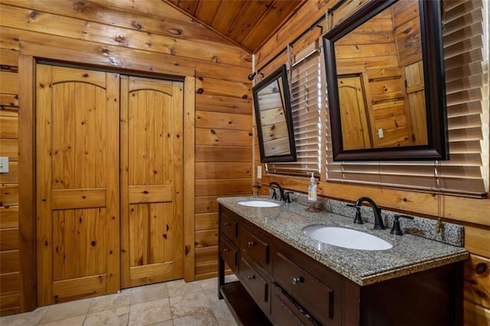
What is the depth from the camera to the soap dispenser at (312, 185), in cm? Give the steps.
Edges: (312, 172), (312, 201)
Real size across the view ≈ 18.4 cm
Apparent size = 201 − 172 = 29 px
Focal length ≈ 240 px
Depth = focal length × real size ÷ apparent size = 240 × 18.4 ÷ 29 = 152.3 cm
